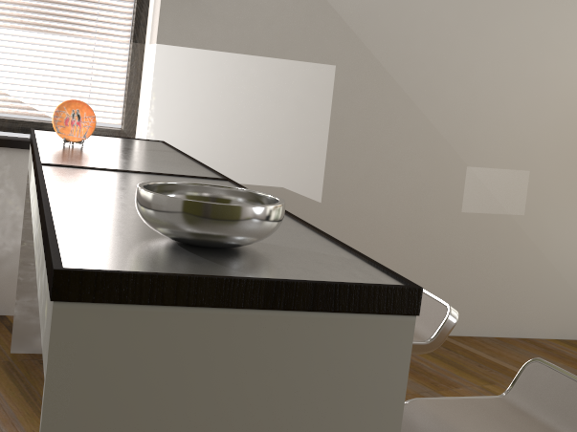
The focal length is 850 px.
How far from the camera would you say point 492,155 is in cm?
551

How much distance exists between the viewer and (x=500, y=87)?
5.45m

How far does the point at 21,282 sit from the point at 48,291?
2.84 m

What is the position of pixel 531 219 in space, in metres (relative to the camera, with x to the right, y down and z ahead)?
(1.61, 0.02, 5.69)

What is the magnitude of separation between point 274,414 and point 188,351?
0.66 ft

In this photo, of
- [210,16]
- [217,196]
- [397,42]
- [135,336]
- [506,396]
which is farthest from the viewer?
[397,42]

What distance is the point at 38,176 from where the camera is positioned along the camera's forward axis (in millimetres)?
2435

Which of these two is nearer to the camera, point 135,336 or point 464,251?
point 135,336

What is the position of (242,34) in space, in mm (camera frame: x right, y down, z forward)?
(-267, -1056, 4880)

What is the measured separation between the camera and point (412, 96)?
527 centimetres

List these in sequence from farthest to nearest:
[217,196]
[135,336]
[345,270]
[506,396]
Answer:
[506,396], [217,196], [345,270], [135,336]

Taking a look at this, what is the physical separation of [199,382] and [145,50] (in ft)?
12.8

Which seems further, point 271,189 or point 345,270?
point 271,189

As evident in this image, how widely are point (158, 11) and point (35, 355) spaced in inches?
78.4

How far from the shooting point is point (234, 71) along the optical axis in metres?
4.91

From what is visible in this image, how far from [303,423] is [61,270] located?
52cm

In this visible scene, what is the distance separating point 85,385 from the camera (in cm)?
142

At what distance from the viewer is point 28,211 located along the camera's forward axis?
4.17 meters

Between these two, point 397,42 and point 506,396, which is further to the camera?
point 397,42

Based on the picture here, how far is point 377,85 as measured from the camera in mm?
5191

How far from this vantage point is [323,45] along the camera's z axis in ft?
16.5

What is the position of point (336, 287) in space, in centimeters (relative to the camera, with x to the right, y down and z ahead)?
(8, 13, 152)

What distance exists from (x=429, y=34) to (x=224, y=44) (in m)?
1.31
